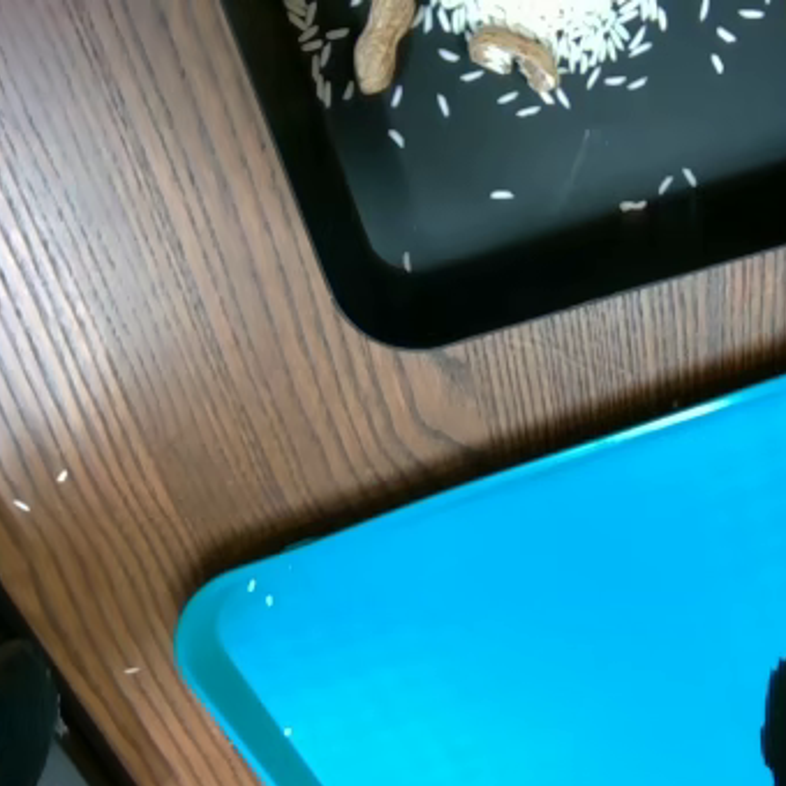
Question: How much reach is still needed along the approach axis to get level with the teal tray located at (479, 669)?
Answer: Roughly 17.8 cm

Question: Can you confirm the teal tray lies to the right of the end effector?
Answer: Yes

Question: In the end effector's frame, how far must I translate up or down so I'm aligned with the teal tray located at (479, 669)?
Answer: 17.3 cm down

